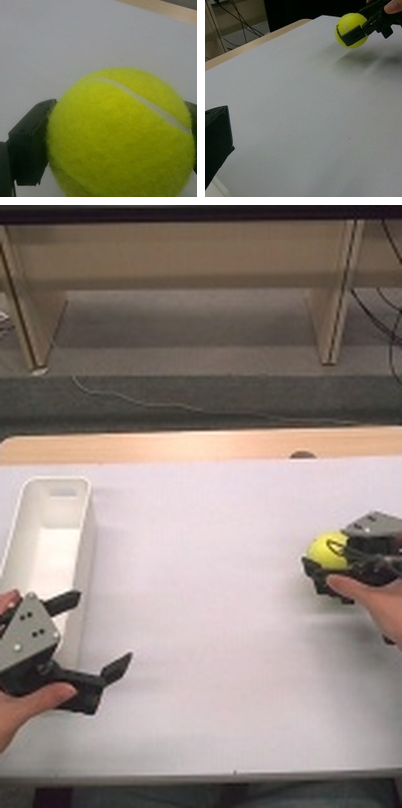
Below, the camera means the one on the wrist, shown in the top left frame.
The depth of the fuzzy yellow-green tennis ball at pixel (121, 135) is 63 millimeters.
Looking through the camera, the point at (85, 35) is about 245 millimeters away.
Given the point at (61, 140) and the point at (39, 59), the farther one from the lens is the point at (39, 59).
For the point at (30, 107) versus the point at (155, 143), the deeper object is the point at (30, 107).
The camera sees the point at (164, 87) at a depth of 75 millimeters.
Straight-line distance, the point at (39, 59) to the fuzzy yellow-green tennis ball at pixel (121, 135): 181 millimeters.
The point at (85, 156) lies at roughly 65 millimeters from the camera.
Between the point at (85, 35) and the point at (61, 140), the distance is 203 millimeters.
